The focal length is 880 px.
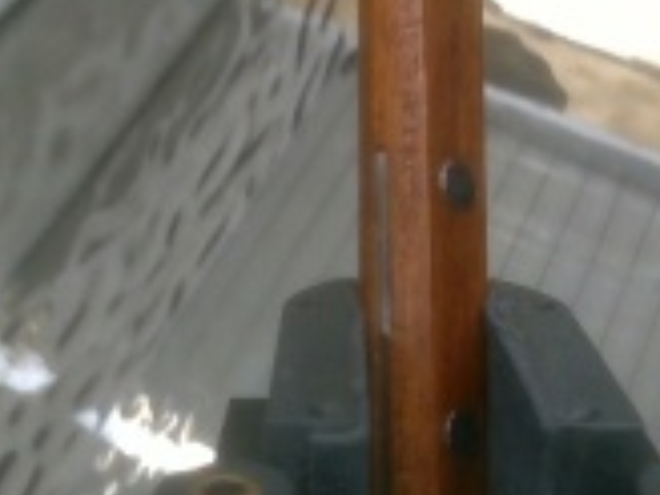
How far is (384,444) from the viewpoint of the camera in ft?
0.298

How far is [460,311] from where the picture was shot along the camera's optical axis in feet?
0.306

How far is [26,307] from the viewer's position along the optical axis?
0.155m

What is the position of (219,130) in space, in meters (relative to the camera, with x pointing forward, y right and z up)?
(0.203, -0.025, 0.026)

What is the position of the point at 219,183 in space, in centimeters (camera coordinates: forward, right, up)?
(21.5, -2.7, 1.5)

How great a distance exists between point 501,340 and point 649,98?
17.4 centimetres

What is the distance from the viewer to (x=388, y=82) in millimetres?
96

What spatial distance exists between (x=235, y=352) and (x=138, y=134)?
0.071 m

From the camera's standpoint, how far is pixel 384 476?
0.090 meters

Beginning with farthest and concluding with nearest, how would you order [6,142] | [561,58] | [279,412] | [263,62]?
[561,58] > [263,62] > [6,142] > [279,412]

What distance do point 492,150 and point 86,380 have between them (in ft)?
0.430

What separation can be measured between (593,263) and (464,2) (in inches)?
6.03

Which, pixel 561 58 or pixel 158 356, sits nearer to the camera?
pixel 158 356

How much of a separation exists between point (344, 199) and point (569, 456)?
0.573 feet

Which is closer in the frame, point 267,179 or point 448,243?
point 448,243

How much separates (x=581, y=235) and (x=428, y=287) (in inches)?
6.30

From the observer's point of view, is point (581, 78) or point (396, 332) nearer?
point (396, 332)

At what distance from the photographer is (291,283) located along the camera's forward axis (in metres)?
0.229

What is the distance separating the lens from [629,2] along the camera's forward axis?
0.226 m

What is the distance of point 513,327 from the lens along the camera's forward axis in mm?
90

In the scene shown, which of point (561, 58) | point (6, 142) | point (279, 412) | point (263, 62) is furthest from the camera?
point (561, 58)

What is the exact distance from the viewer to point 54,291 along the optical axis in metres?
0.162

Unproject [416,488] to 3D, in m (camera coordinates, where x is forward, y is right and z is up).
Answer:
(0.089, 0.009, -0.025)
